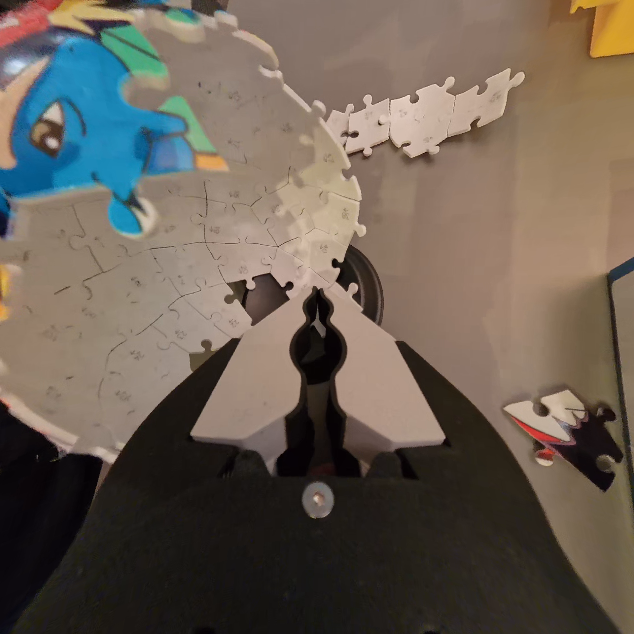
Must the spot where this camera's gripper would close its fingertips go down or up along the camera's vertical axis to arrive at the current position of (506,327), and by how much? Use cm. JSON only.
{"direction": "down", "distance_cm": 2.0}

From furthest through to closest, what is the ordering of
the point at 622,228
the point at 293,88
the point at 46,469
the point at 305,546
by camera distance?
1. the point at 293,88
2. the point at 46,469
3. the point at 622,228
4. the point at 305,546

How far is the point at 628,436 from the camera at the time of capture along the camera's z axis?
10.3 centimetres

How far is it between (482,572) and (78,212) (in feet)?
0.357

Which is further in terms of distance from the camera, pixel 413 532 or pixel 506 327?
pixel 506 327

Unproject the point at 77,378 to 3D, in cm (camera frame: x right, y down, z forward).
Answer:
(-7.3, 1.9, 8.1)

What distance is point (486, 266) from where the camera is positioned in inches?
5.31

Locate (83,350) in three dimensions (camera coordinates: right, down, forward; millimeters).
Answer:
(-74, 11, 84)

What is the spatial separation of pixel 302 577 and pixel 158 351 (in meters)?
0.102

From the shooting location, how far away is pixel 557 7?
15.5 centimetres

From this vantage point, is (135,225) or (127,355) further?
(127,355)

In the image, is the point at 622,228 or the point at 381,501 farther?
the point at 622,228

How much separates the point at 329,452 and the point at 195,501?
100mm

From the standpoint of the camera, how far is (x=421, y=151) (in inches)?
6.19

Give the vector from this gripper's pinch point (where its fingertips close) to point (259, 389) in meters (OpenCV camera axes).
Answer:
(-0.017, 0.036, -0.076)

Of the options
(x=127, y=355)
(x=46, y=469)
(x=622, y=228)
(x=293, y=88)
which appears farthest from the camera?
(x=293, y=88)

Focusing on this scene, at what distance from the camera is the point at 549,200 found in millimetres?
133

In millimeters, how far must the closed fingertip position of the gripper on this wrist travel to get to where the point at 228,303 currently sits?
52

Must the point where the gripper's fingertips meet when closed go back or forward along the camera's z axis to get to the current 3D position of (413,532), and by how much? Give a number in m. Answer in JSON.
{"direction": "back", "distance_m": 0.107}

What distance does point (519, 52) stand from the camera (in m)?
0.156

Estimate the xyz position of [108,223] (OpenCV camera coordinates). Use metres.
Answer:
(-0.057, -0.026, 0.073)

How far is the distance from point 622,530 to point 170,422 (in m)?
0.162

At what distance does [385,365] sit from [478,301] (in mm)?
78

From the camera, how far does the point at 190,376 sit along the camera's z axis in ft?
0.262

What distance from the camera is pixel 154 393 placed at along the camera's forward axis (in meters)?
0.107

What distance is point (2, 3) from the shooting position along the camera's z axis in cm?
9.9
